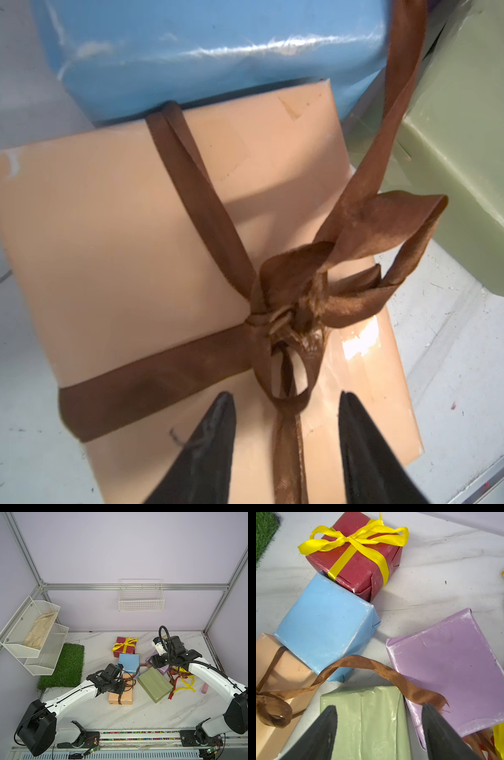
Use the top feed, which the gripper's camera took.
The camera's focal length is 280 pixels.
Query: Determine whether the gripper is lined up with the brown ribbon bow at (x=301, y=302) to a tolerance of 2 cm. Reply YES or NO.
Result: NO.
Query: For a straight-on approach to the peach orange gift box at (x=122, y=243), what lateral and vertical repositioning does the gripper need first in cm? Answer in a sentence.
Result: Jog 5.9 cm to the left and 4.5 cm up.
Query: Compute the distance along the gripper's forward axis from the finger tips to the peach orange gift box at (x=122, y=243). Measure in cm. Tell me briefly.
Result: 2.6 cm ahead.
